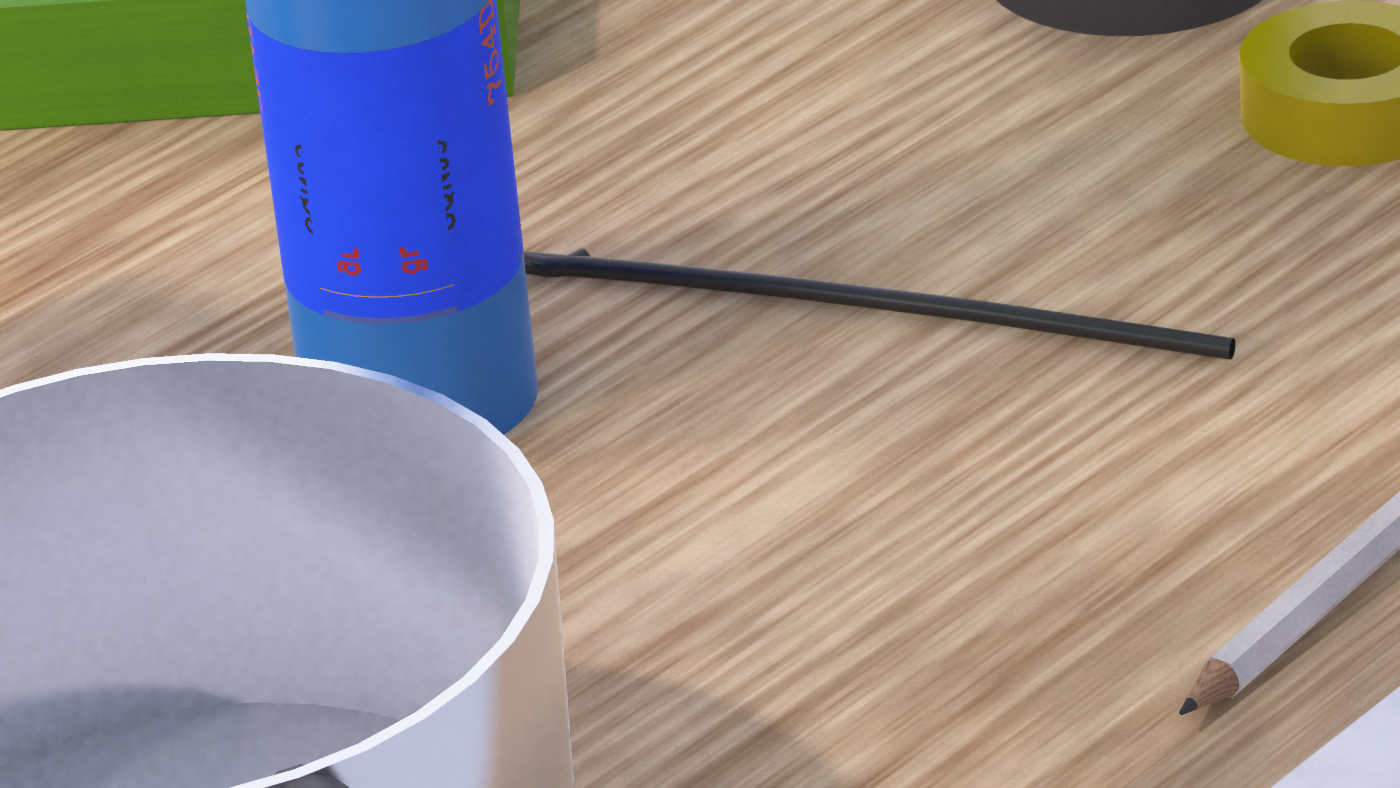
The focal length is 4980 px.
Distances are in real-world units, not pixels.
Next, the distance between the point at (511,386) and the point at (963,548).

129 mm

Next, the distance between the point at (704,266) and the point at (582,704).

196 mm

Next, the distance between the point at (89,605) and the point at (517,85).

316 mm

Depth to the point at (704,266), please.

1307 mm

Is the point at (963,548) in front of the point at (517,85), as seen from the camera?

Yes

Estimate the distance between the camera and the point at (89,605).

1128 mm

